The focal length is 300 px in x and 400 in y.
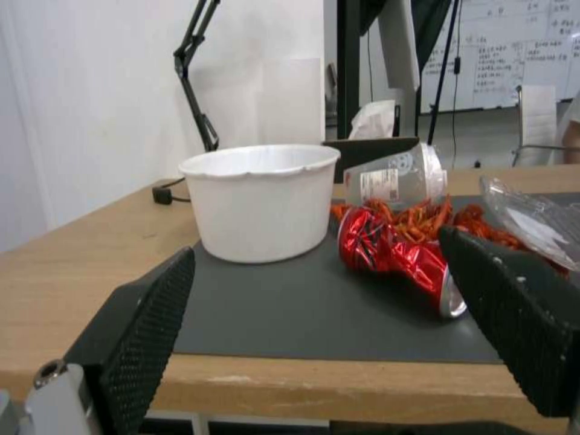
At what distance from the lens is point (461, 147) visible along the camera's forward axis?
2.635 metres

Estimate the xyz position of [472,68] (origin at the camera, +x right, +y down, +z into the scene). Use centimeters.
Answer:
(144.5, -90.7, 230.8)

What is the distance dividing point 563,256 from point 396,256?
0.149 metres

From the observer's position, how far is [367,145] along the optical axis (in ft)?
2.279

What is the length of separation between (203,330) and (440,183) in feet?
1.201

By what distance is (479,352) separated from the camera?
0.216 metres

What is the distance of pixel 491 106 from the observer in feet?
7.704

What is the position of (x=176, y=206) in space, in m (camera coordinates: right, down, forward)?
(-0.238, -0.022, 0.614)

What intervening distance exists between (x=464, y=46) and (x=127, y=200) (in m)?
2.567

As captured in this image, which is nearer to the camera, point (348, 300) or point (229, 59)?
point (348, 300)

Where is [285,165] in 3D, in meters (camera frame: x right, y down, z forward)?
(-0.008, -0.073, 0.523)

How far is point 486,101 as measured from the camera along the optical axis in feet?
7.698

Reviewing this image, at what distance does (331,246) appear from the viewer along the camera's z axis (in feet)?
1.295

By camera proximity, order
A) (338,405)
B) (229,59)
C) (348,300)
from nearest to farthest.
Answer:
(338,405) < (348,300) < (229,59)

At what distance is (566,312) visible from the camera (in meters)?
0.068

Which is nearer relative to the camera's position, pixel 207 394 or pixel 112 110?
pixel 207 394

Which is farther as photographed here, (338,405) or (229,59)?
(229,59)

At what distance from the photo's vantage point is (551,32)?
219.2 cm

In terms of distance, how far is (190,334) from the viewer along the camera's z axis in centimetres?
25.6

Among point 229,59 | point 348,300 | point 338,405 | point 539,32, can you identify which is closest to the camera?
point 338,405

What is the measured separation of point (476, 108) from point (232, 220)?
2.655m

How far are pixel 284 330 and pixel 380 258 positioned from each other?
0.108 meters

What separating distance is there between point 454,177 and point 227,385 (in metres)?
0.690
